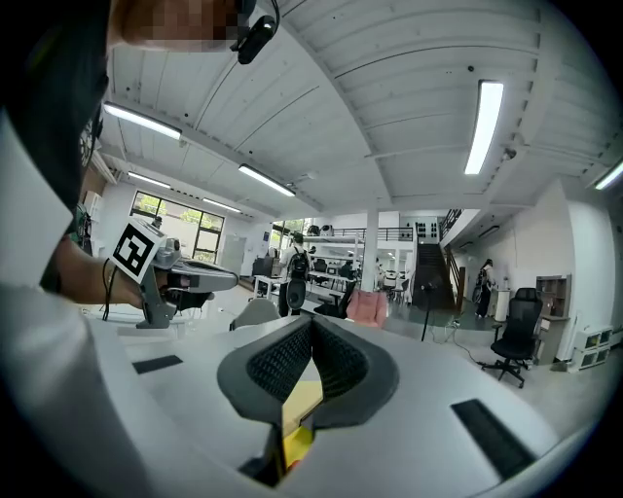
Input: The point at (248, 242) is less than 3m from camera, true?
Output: nope
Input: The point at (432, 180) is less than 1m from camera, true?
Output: nope
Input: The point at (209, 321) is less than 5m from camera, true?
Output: yep
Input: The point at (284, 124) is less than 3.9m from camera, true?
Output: yep
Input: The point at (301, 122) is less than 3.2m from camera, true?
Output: yep
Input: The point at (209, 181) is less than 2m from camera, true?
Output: nope
